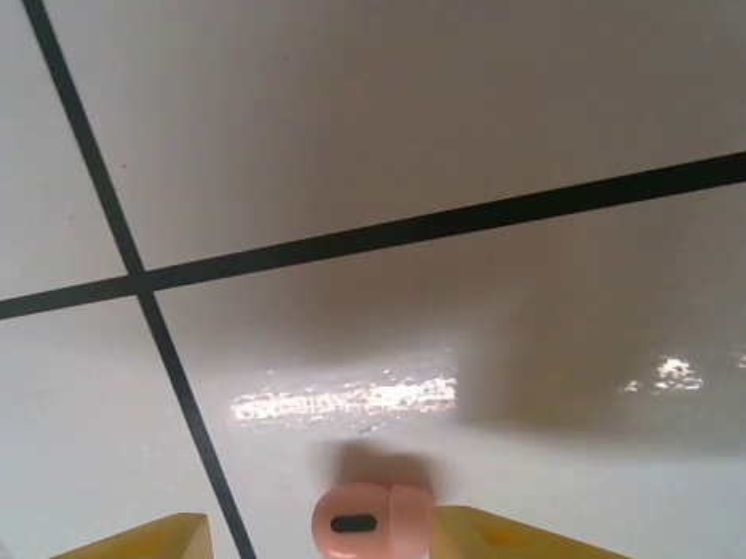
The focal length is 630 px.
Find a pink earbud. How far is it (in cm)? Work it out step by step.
Pixel: (371, 527)
Edge pixels: (317, 545), (420, 557)
Size in the image = sqrt((420 - 317)^2 + (557 - 545)^2) = 104 px
Actual size: about 1.8 cm
Depth = focal length * actual size / size in the image = 630 * 1.8 / 104 = 10.9 cm
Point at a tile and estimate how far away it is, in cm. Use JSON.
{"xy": [572, 371], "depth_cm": 9.9}
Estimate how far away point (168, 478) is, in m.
0.134
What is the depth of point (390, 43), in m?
0.087
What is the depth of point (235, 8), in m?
0.091
